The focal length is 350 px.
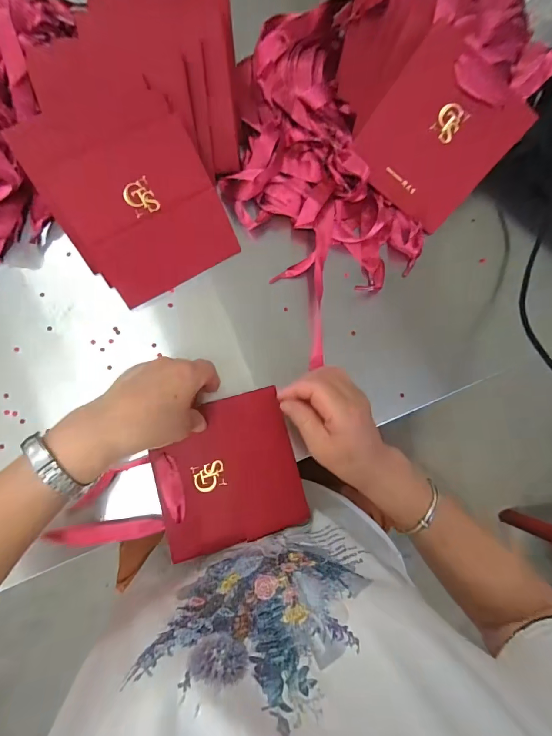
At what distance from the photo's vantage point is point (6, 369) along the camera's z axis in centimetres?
34.9

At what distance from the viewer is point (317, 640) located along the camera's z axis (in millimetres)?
220

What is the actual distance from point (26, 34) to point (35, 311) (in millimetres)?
272

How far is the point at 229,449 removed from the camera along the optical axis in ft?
1.153

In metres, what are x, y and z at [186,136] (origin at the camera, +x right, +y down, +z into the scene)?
(-0.089, -0.228, 0.338)

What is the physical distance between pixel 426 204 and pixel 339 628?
0.421m

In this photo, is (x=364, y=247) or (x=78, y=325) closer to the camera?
(x=78, y=325)

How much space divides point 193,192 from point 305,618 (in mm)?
384

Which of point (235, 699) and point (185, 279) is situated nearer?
point (235, 699)

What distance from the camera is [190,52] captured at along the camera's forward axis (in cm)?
33.9

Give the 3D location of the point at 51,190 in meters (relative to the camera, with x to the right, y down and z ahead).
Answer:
(-0.207, -0.164, 0.315)

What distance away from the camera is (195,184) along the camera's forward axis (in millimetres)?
351

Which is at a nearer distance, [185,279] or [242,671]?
[242,671]

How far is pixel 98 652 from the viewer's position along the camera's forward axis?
0.828ft

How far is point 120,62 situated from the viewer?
32.4 centimetres

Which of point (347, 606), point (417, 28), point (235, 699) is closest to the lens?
point (235, 699)

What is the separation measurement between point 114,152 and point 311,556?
0.406 meters

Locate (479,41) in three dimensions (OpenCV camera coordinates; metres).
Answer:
(0.194, -0.312, 0.334)

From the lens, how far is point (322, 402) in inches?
11.45

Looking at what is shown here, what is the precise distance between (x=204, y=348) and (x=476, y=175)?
0.358 meters

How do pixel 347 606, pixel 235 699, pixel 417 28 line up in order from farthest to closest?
1. pixel 417 28
2. pixel 347 606
3. pixel 235 699

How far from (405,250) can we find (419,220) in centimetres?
3.7

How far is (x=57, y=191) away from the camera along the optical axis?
0.315 metres
